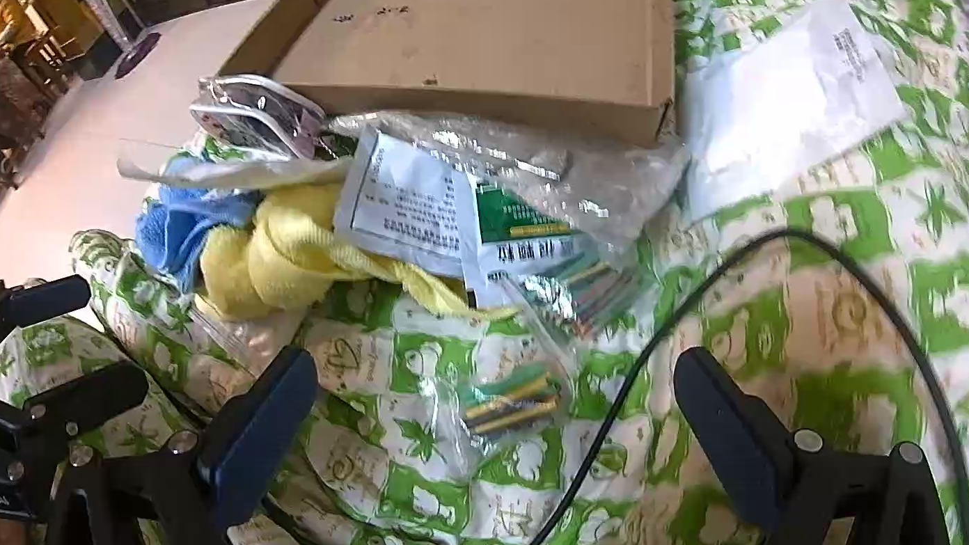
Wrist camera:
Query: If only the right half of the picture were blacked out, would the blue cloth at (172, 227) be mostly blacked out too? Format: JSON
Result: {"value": "no"}
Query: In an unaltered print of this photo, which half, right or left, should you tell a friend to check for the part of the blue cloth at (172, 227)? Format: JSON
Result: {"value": "left"}
